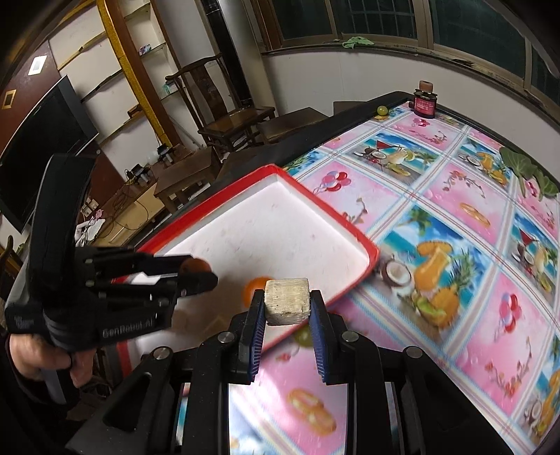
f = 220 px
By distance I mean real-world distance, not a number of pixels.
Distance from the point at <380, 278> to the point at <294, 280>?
Close to 4.8 in.
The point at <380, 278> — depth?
Roughly 7.8 in.
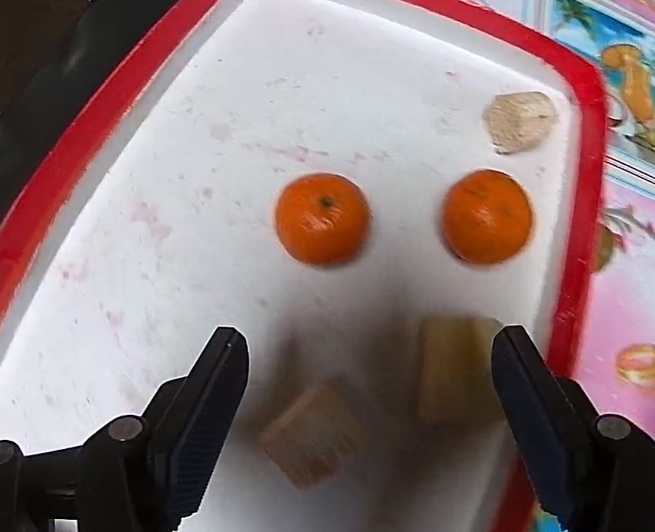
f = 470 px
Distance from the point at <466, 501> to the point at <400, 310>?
Close to 3.1 in.
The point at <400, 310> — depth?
Roughly 6.9 in.
